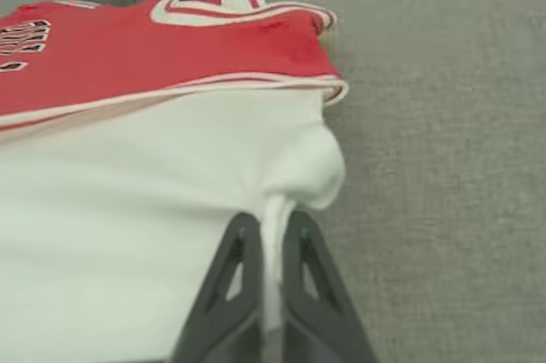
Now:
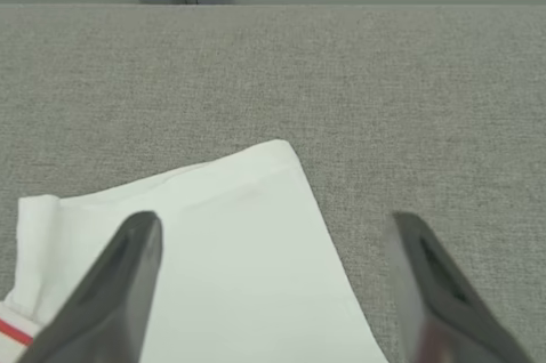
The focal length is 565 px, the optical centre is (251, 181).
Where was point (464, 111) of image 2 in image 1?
[359, 30]
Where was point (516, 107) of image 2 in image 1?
[413, 19]
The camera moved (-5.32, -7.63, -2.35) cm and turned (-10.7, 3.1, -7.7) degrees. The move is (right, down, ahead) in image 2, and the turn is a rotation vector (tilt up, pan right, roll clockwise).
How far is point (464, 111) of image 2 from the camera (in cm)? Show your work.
In image 1: (359, 30)
Lens distortion: small
Without the rotation = (359, 30) rotated by (10.7, -3.1, 7.7) degrees = (362, -73)
Parallax in y = -73 - 111 = -184 px
Pixels from centre = -73 - 181 = -254 px
Depth = (focal length × move down - pixels from centre × move ahead) / parallax = (565 × (-7.63) - (-254) × (-2.35)) / (-184) = (-4310.95 - 596.9) / (-184) = -4907.85 / (-184) = 26.7 cm
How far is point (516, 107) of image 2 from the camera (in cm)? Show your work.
In image 1: (413, 19)
Lens distortion: small
Without the rotation = (413, 19) rotated by (10.7, -3.1, 7.7) degrees = (419, -76)
Parallax in y = -76 - 107 = -183 px
Pixels from centre = -76 - 181 = -257 px
Depth = (focal length × move down - pixels from centre × move ahead) / parallax = (565 × (-7.63) - (-257) × (-2.35)) / (-183) = (-4310.95 - 603.95) / (-183) = -4914.9 / (-183) = 26.9 cm
